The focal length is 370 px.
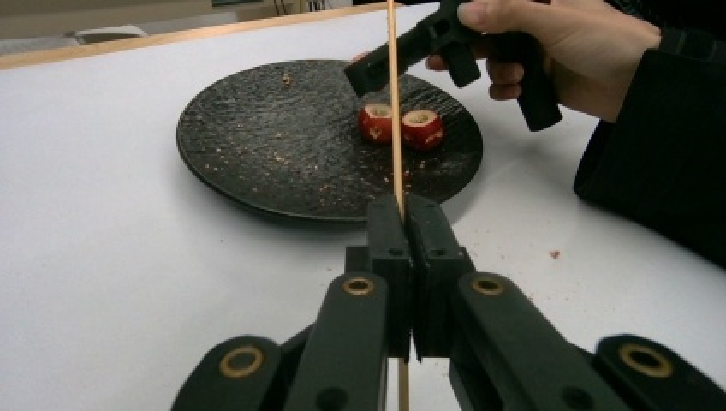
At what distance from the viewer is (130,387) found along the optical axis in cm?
14.4

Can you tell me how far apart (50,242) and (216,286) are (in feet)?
0.31

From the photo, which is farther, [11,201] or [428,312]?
[11,201]

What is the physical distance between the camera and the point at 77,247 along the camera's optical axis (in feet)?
0.62

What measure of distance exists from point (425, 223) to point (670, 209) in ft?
0.70

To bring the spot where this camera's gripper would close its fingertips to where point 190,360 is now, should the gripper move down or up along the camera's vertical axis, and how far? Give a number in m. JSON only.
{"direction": "down", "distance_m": 0.057}

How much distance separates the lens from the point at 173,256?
19.2cm

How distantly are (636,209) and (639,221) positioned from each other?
0.045ft

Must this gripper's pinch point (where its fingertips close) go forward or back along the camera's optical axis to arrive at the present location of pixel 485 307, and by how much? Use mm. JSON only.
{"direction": "back", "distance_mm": 50}

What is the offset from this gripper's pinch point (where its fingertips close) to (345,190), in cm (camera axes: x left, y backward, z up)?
(2.1, -11.0, 1.6)

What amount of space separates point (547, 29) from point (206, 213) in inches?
8.82

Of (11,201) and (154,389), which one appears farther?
(11,201)

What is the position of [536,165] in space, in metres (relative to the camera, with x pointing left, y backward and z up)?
(-0.133, -0.284, 0.031)

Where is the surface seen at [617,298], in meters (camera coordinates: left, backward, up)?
(-0.135, -0.196, -0.049)

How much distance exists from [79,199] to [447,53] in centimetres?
24.2

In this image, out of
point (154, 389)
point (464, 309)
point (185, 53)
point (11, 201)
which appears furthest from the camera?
point (185, 53)

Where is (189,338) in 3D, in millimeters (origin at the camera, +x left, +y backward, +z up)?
(76, -160, -57)

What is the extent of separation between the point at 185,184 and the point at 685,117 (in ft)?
0.95

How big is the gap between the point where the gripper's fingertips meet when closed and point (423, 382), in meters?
0.08

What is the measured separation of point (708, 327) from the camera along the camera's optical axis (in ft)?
0.61

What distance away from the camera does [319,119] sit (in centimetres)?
28.7

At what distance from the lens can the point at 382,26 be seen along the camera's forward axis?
19.52 inches

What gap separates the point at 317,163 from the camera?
0.805 feet

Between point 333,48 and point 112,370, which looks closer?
point 112,370

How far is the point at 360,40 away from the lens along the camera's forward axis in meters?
0.45

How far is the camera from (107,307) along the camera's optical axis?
0.550ft

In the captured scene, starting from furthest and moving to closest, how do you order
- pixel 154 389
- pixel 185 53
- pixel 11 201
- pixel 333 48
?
1. pixel 333 48
2. pixel 185 53
3. pixel 11 201
4. pixel 154 389
